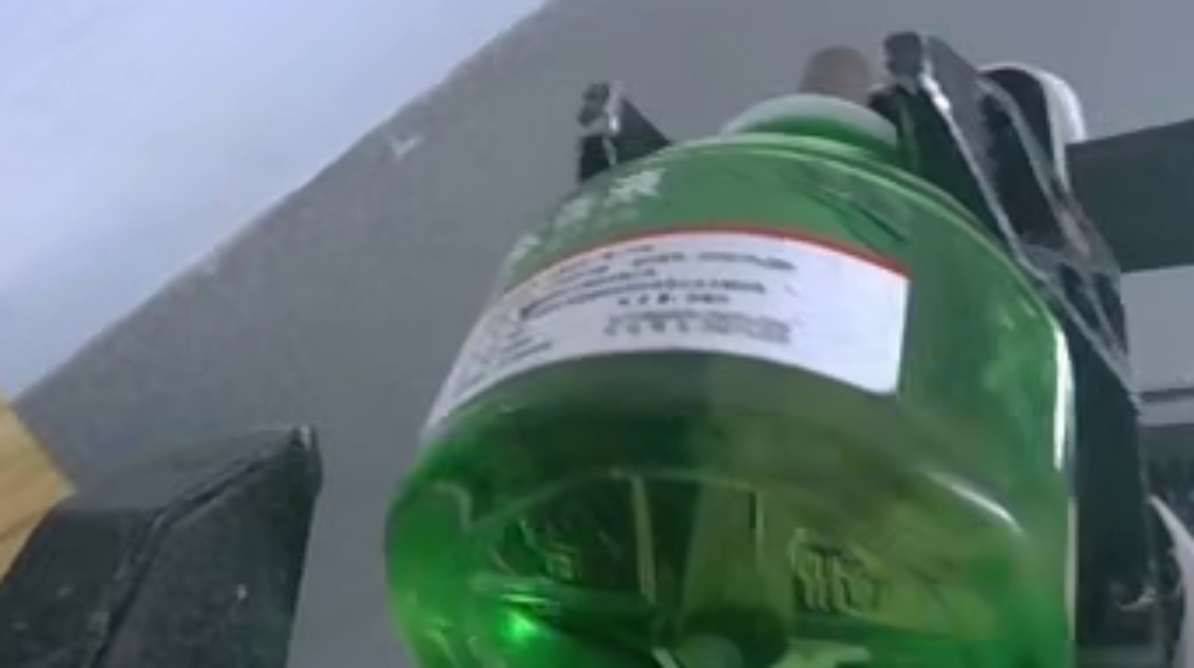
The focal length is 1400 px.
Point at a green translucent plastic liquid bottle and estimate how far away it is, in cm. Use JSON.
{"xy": [677, 421], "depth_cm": 8.8}
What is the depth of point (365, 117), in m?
0.730
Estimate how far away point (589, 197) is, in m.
0.120
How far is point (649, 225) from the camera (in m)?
0.105
